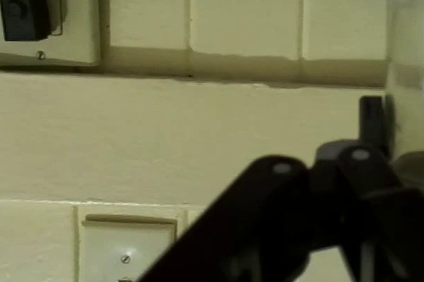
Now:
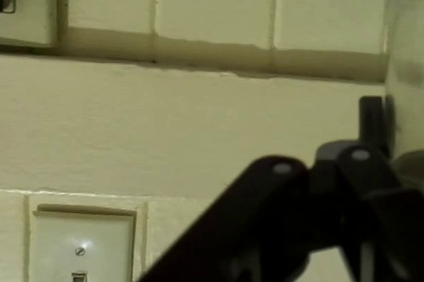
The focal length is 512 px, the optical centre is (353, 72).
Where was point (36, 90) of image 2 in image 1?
[82, 106]
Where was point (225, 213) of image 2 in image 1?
on the gripper
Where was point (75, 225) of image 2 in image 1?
[120, 234]
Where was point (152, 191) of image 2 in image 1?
[191, 200]
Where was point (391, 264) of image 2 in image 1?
on the gripper
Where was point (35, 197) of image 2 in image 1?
[83, 207]
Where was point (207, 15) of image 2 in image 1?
[238, 30]
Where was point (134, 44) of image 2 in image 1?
[171, 60]
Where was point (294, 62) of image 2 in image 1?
[322, 72]
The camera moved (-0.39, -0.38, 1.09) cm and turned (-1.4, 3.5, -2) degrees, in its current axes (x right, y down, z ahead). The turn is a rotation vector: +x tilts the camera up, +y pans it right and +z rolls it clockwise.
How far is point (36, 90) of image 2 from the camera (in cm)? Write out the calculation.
Match in image 1: (82, 106)
Lens distortion: small
Corrected for the turn = (82, 106) rotated by (1.4, -3.5, 2) degrees = (40, 84)
Parallax in y = 84 − 90 = -6 px, too small to triangulate
Depth by eye ≈ 34.6 cm
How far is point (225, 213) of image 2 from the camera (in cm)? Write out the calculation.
Match in image 1: it moves with the camera, so can't triangulate
Depth by eye ≈ 10.1 cm
